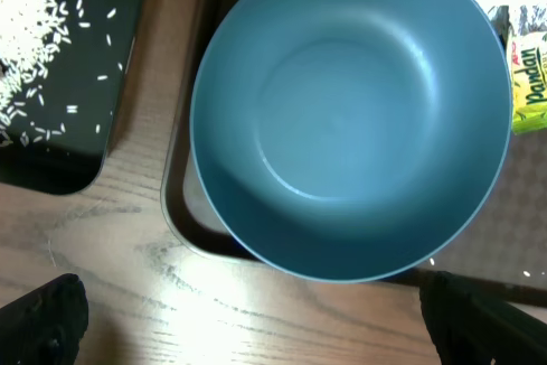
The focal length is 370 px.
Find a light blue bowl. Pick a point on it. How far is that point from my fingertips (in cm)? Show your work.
Where the fingertips would meet: at (248, 293), depth ≈ 9.5 cm
Light blue bowl: at (350, 124), depth ≈ 27.0 cm
Forward = object depth - fingertip depth = 27.0 - 9.5 = 17.5 cm
Right of the fingertips ≈ 7.4 cm
Down from the fingertips ≈ -6.3 cm
Straight-line distance = √(forward² + right² + down²) = √(17.5² + 7.4² + (-6.3)²) = 20.0 cm
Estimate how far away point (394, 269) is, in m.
0.239
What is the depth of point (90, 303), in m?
0.277
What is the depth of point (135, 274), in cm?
27.7
